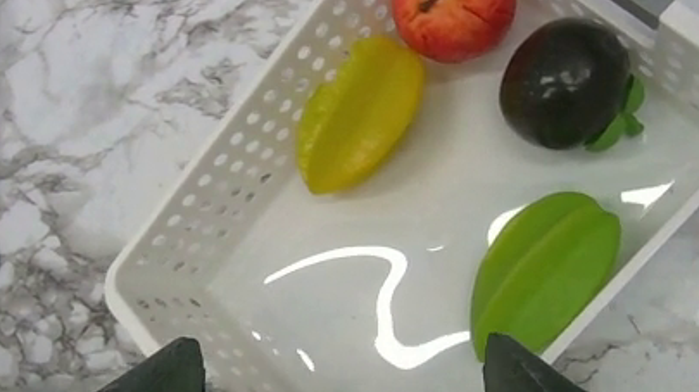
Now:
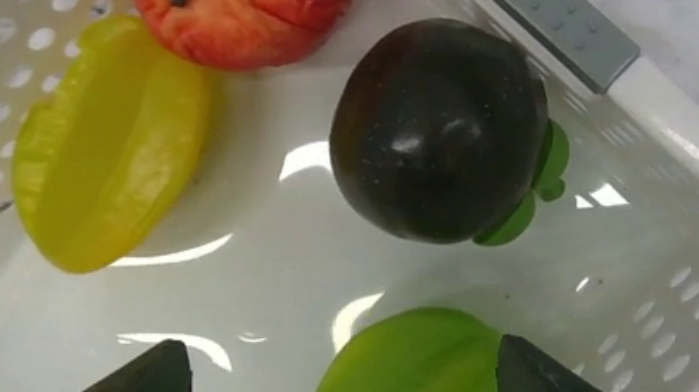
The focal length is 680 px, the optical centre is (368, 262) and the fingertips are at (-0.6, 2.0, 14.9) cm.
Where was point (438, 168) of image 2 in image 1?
[566, 93]
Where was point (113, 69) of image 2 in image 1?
[371, 61]
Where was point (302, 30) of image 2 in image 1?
[488, 25]
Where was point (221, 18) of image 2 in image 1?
[445, 17]
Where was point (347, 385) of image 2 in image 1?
[501, 250]
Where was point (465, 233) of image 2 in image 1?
[580, 138]
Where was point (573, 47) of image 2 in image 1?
out of view
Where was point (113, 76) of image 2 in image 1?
[371, 63]
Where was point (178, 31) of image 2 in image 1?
[420, 26]
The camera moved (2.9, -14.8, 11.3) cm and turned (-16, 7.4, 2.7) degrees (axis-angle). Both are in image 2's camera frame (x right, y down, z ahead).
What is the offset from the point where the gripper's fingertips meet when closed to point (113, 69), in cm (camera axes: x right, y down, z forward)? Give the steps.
Same point in image 1: (371, 61)
Lens distortion: small
Without the rotation = (371, 61) rotated by (16, -7.4, -2.7) degrees = (261, -172)
Disparity in y = -172 - 69 = -241 px
Pixels from centre = -172 - 262 = -434 px
Depth = (focal length * move down - pixels from centre * move ahead) / disparity = (680 * (-14.8) - (-434) * 11.3) / (-241) = (-10064 - (-4904.2)) / (-241) = -5159.8 / (-241) = 21.4 cm
Right of the camera = (x - centre x) * depth / focal length = (113 - 368) * 21.4 / 680 = -8.0 cm
Down from the camera = (y - centre y) * depth / focal length = (69 - 262) * 21.4 / 680 = -6.1 cm
Offset = (right, down, depth) - fingertips = (-8.0, -6.1, 21.4) - (-0.6, 2.0, 14.9) = (-7.4, -8.1, 6.5) cm
Between the fingers? no
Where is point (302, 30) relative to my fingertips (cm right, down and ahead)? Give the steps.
Same point in image 1: (488, 25)
Lens distortion: small
Without the rotation = (488, 25) rotated by (16, -7.4, -2.7) degrees = (392, -217)
Disparity in y = -217 - 30 = -247 px
Pixels from centre = -217 - 262 = -479 px
Depth = (focal length * move down - pixels from centre * move ahead) / disparity = (680 * (-14.8) - (-479) * 11.3) / (-247) = (-10064 - (-5412.7)) / (-247) = -4651.3 / (-247) = 18.8 cm
Right of the camera = (x - centre x) * depth / focal length = (302 - 368) * 18.8 / 680 = -1.8 cm
Down from the camera = (y - centre y) * depth / focal length = (30 - 262) * 18.8 / 680 = -6.4 cm
Offset = (right, down, depth) - fingertips = (-1.8, -6.4, 18.8) - (-0.6, 2.0, 14.9) = (-1.2, -8.4, 3.9) cm
Between the fingers? no
